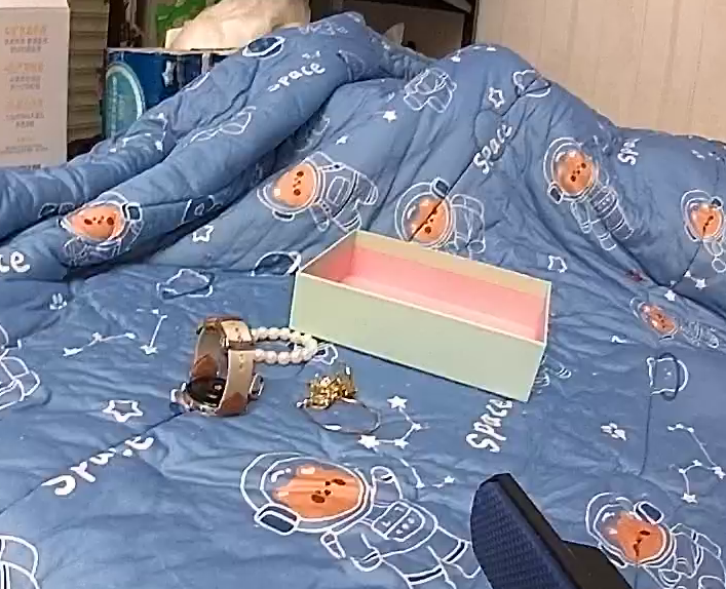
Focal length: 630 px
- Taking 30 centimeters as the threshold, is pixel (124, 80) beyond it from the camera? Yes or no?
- yes
